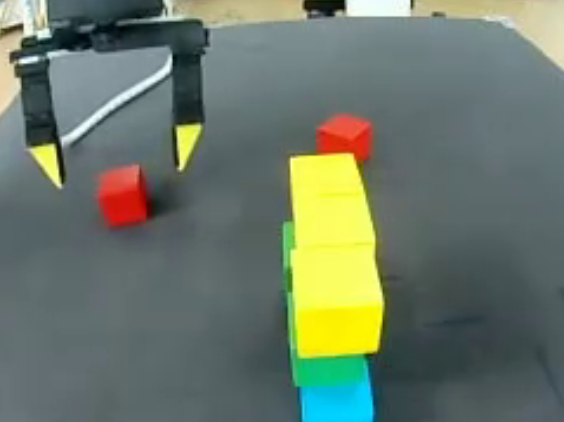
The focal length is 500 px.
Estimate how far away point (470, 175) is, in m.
0.363
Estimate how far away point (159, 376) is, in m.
0.248
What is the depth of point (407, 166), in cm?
37.3
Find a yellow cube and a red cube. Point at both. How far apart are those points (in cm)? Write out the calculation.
Yellow cube: at (336, 281), depth ≈ 17.5 cm
Red cube: at (345, 133), depth ≈ 35.7 cm
Gap in the image plane ≈ 10.8 cm
Depth gap = 35.7 − 17.5 = 18.2 cm
Total distance = √(gap in the image plane² + depth gap²) = √(10.8² + 18.2²) = 21.2 cm
